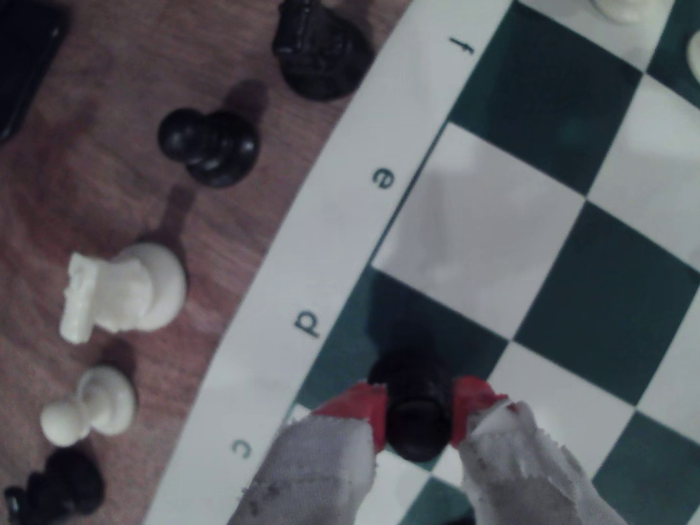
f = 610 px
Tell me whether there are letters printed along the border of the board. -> Yes, there are letters.
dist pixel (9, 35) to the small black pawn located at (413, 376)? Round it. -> ~0.16 m
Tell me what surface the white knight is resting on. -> On the wooden table, beside the board
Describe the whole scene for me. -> A gripper with grey and red fingers is holding a dark chess piece over a green and white chessboard. The board lies on a reddish-brown wooden table, and several black and white chess pieces stand or lie beside it.
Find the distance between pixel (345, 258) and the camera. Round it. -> ~0.14 m
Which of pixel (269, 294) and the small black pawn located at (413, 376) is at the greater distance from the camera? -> pixel (269, 294)
